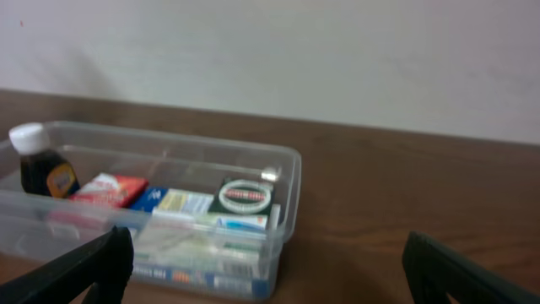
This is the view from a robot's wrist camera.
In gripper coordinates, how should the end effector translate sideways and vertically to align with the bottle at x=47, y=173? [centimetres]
Aligning the claw with the bottle at x=47, y=173 in the end effector's frame takes 24.8cm left and 7.8cm down.

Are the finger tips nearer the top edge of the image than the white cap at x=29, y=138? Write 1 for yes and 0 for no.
0.

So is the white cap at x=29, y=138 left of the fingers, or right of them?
In this image, the white cap at x=29, y=138 sits on the gripper's left.

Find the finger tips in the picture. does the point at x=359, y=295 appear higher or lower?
The point at x=359, y=295 is lower in the picture.

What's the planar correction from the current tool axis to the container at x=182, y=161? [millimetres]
To center the container at x=182, y=161 on the tool axis, the gripper moves 108mm left and 83mm down.

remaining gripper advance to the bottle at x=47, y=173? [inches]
Projected onto the approach axis, the distance from the fingertips to the bottle at x=47, y=173 comes to 7.6in.

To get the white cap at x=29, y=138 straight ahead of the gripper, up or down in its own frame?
In the gripper frame, pointing straight at the white cap at x=29, y=138 requires the gripper to move down.

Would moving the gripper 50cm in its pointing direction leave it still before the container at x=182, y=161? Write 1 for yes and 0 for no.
0

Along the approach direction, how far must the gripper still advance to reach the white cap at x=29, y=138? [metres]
Measured along the approach axis, the fingertips are short of the white cap at x=29, y=138 by 0.192m.

